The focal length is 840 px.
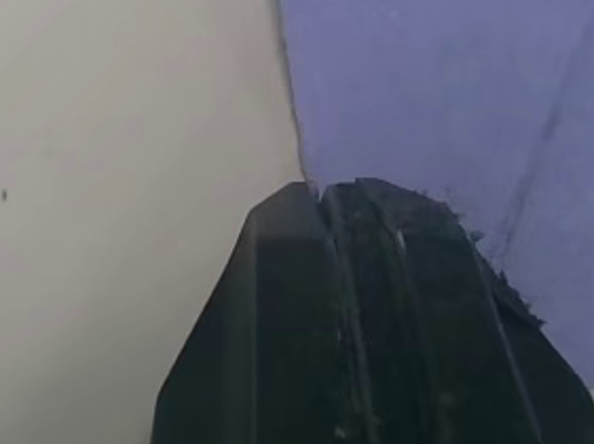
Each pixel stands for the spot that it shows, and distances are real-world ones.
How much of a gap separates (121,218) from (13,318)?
1.7 cm

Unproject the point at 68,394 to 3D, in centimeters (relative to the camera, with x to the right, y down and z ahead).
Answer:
(-2.5, 1.9, 9.4)

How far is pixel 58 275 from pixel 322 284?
44mm

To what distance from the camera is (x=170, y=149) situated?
106 millimetres

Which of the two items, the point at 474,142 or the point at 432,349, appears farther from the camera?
the point at 474,142

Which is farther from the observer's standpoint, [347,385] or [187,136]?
[187,136]

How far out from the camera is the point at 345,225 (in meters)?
0.075

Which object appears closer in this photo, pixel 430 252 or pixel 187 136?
pixel 430 252

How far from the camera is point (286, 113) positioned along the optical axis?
0.349ft

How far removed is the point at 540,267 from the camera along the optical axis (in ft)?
0.311

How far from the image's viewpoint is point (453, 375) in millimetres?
62

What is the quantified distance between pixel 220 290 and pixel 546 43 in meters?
0.055

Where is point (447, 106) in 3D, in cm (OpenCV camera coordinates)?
(1.8, -1.4, 10.3)

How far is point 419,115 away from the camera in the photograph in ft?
0.336

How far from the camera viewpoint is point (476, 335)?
6.4cm

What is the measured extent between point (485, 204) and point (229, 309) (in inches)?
1.55

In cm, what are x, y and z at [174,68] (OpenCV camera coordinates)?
(-1.7, -2.1, 11.2)

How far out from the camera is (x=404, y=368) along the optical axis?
0.203ft

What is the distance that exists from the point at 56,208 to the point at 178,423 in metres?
0.048

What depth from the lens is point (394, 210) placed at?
0.077 metres
